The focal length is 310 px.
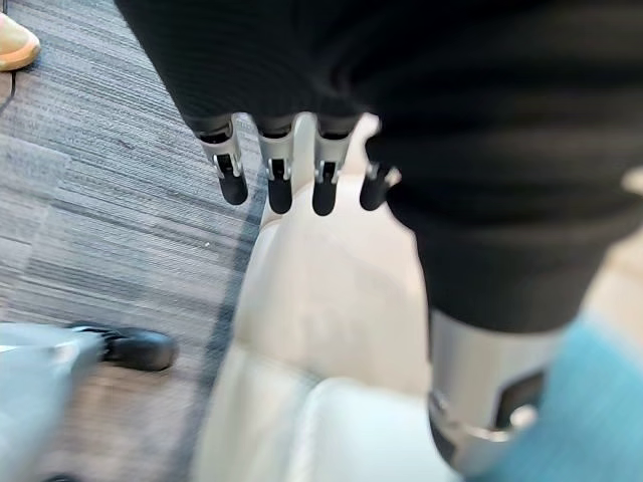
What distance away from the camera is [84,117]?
58.1cm

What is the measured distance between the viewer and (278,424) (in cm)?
25.3

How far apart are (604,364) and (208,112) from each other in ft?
0.475

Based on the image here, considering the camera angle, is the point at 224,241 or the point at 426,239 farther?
the point at 224,241

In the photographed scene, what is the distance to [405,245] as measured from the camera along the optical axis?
303mm

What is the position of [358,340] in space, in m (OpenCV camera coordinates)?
(0.027, 0.072, 0.278)

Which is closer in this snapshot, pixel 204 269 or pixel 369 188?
pixel 369 188

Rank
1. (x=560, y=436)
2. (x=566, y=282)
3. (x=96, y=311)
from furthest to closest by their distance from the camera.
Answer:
(x=96, y=311)
(x=560, y=436)
(x=566, y=282)

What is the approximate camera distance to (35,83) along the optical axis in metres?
0.564

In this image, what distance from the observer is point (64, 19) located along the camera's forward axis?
598mm

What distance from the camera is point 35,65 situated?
0.569 meters

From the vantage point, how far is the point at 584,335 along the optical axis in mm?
102

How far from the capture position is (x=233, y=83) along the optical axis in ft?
0.257

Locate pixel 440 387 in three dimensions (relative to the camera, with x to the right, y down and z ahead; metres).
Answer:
(0.027, 0.031, 0.077)

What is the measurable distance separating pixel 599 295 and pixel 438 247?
45.5 centimetres

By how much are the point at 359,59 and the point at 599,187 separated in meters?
0.044

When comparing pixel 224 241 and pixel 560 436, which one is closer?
pixel 560 436

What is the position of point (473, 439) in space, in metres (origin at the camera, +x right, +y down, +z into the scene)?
(0.036, 0.044, 0.077)

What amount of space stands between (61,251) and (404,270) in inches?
22.56

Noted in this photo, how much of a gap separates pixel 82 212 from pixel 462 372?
2.217 feet

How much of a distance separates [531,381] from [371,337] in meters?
0.218

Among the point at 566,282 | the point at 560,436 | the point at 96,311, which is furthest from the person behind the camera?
the point at 96,311

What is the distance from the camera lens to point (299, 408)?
0.839ft
